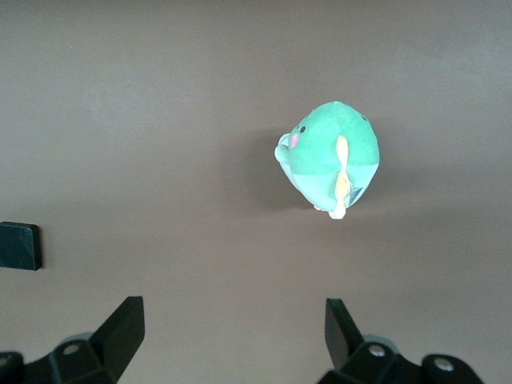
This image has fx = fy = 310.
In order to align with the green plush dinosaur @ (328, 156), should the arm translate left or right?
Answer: Right, no doubt.
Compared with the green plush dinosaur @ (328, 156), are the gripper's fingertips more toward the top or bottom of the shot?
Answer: The gripper's fingertips are closer to the bottom edge than the green plush dinosaur @ (328, 156).
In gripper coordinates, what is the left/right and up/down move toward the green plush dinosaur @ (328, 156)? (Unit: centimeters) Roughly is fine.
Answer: It's 9 centimeters to the right and 8 centimeters up in the gripper's frame.
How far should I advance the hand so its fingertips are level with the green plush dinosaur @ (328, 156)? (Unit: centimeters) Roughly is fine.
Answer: Approx. 17 centimeters.
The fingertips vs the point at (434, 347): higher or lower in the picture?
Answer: The fingertips are higher in the picture.
